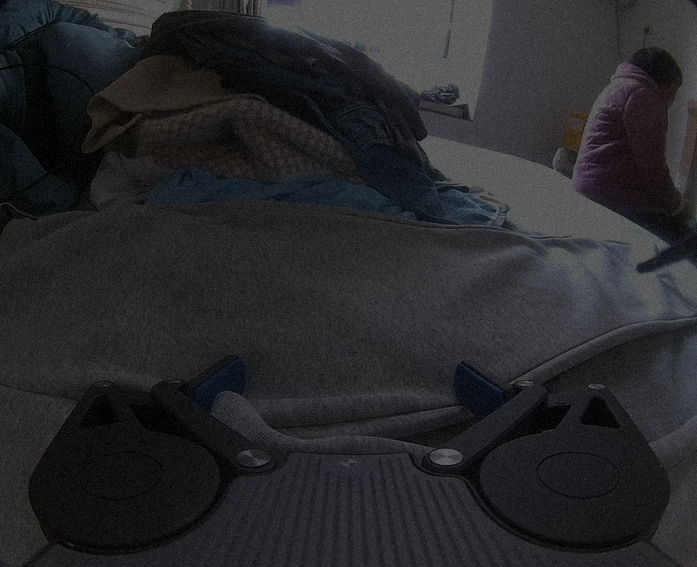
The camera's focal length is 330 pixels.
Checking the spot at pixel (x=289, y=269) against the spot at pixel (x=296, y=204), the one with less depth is the spot at pixel (x=289, y=269).
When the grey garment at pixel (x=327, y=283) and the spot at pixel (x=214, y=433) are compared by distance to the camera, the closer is the spot at pixel (x=214, y=433).
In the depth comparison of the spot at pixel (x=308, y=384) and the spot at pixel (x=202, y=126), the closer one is the spot at pixel (x=308, y=384).
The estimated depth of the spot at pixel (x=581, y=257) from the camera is 31.7 centimeters.
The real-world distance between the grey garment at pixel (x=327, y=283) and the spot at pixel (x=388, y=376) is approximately 8.3 centimeters.
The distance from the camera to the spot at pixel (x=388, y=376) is 15.9 centimeters.
